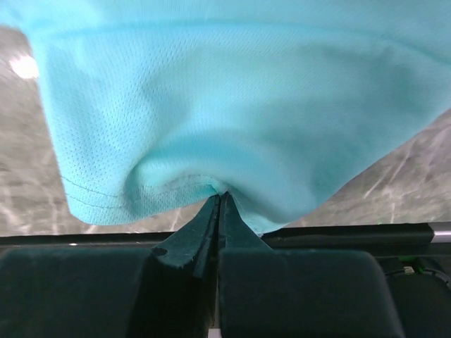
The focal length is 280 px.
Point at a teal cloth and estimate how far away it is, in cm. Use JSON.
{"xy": [179, 102], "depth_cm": 11.6}
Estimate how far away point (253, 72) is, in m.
0.115
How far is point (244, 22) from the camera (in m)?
0.104
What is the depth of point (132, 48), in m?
0.102
